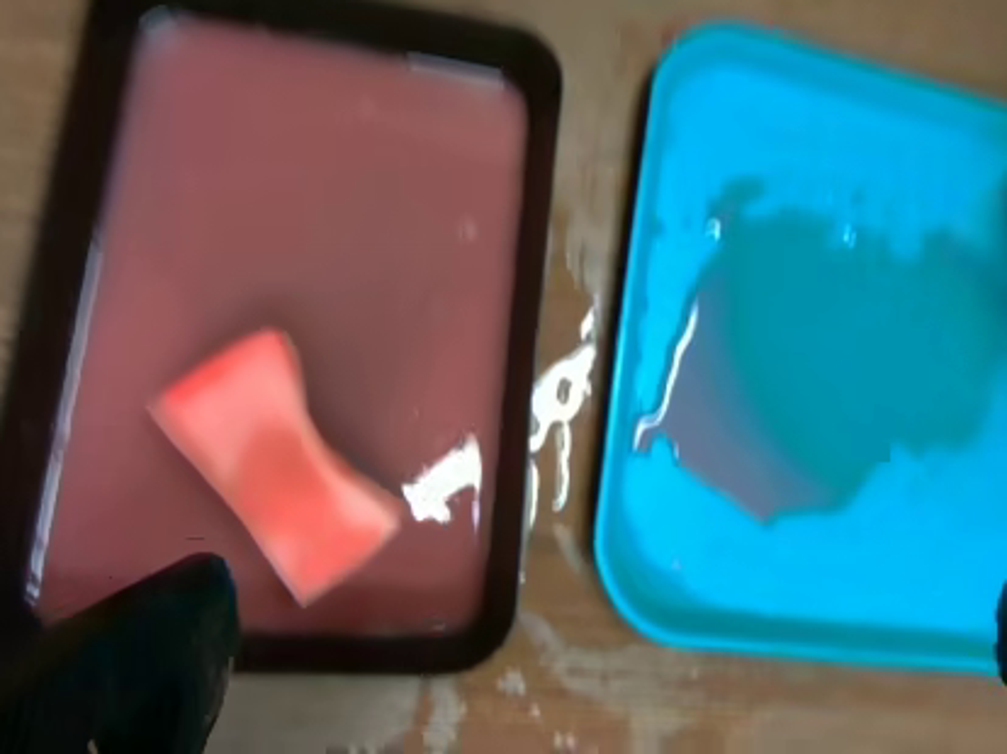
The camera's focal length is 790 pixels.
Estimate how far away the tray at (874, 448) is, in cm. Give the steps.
Physical size ≈ 30.9 cm
Opposite edges: (932, 666), (992, 100)
Size in pixels = √((992 − 932)² + (666 − 100)²) = 569 px
Depth = focal length × physical size ÷ size in pixels = 790 × 30.9 ÷ 569 = 42.9 cm
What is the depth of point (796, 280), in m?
0.407
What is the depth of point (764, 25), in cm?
43.2
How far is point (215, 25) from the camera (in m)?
0.343
